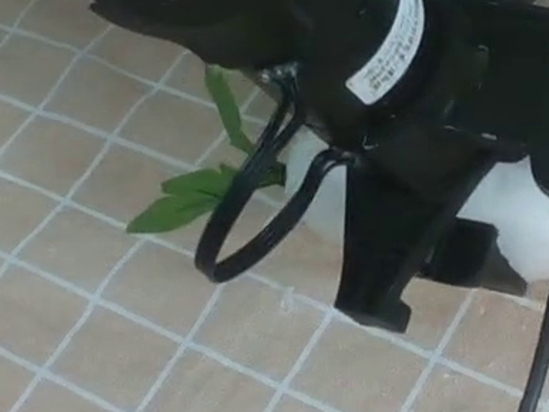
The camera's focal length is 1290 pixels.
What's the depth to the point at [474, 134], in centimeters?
41.9
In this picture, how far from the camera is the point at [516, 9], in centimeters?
41.8
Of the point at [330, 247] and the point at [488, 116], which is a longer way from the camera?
point at [330, 247]
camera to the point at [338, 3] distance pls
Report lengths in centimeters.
38.7
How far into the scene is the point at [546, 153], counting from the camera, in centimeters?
40.6
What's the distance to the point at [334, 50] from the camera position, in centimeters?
39.7
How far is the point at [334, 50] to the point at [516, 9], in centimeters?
6.5
